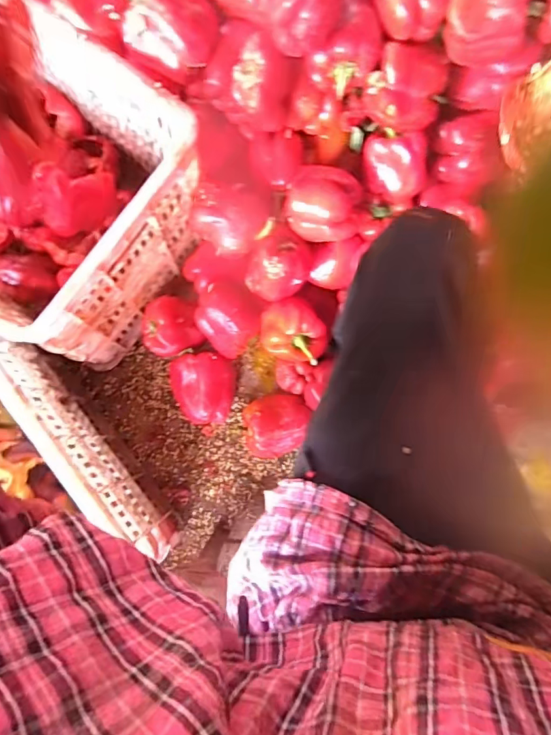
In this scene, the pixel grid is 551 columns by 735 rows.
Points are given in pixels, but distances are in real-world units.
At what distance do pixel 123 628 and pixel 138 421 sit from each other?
64.2 cm

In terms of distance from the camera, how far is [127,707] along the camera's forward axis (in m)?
0.176

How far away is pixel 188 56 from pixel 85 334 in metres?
0.383

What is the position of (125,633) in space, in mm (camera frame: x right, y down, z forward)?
(-71, 126, 211)

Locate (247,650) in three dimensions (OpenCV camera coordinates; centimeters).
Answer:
(-1.8, 17.7, 27.7)

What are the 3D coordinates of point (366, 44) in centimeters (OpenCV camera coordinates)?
(11.0, -38.9, 57.8)

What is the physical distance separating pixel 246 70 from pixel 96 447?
558mm

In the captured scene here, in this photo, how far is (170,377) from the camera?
82.3 centimetres

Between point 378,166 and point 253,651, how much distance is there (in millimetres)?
648

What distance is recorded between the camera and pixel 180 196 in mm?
665

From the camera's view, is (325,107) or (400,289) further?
(325,107)

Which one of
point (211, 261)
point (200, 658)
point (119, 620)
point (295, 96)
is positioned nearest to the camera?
point (200, 658)

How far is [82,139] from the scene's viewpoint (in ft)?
2.642

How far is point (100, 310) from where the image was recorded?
2.150ft

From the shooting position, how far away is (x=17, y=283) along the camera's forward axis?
79.9cm

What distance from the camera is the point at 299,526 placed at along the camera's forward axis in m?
0.365

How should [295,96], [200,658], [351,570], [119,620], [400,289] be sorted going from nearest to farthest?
[200,658]
[119,620]
[351,570]
[400,289]
[295,96]

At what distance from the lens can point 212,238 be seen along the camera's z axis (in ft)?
2.243

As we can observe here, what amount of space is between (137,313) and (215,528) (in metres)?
0.399

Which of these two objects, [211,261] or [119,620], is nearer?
[119,620]

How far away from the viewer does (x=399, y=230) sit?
396mm

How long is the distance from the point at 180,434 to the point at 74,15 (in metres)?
0.608
